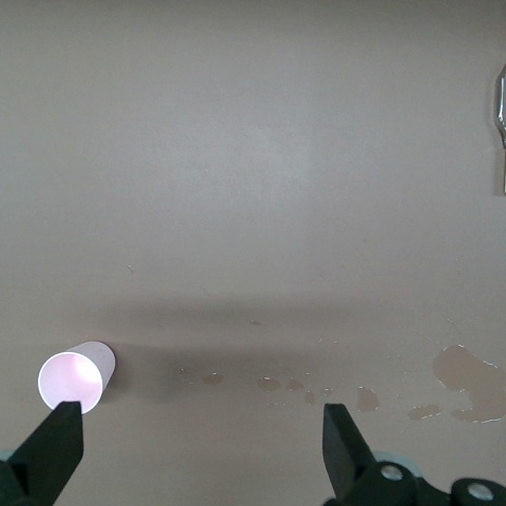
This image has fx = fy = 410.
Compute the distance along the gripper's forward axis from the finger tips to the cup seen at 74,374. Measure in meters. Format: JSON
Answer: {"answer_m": 0.358}
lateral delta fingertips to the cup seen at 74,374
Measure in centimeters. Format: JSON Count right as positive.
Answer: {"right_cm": -19.5}
